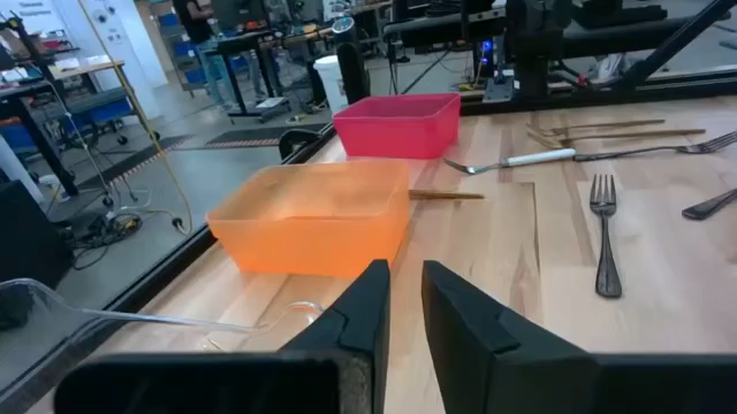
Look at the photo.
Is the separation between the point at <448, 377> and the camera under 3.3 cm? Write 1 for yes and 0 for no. 0
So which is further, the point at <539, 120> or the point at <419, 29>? The point at <419, 29>
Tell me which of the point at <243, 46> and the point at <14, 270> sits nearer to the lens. The point at <14, 270>
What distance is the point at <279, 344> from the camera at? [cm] ~29.3 cm
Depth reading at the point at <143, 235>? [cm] ~251.4 cm
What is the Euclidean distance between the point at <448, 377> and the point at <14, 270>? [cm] ~255.8 cm
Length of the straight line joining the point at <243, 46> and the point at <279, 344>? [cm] ~466.7 cm
